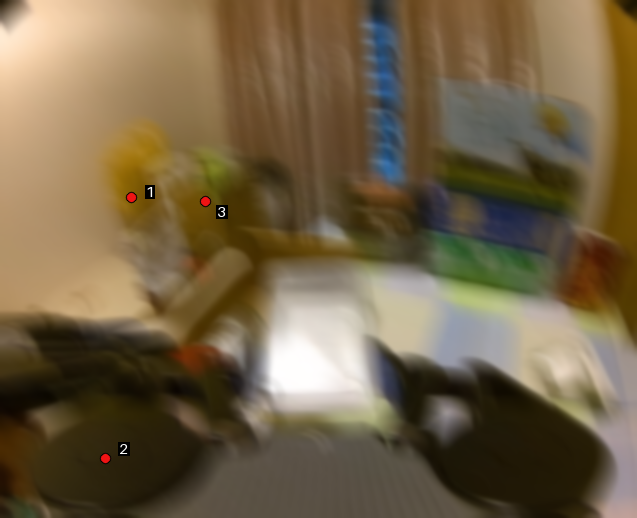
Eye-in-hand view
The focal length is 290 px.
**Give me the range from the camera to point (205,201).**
1.129 meters

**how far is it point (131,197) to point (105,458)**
1.570 meters

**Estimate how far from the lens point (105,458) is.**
0.039 meters

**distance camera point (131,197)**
1.252 meters

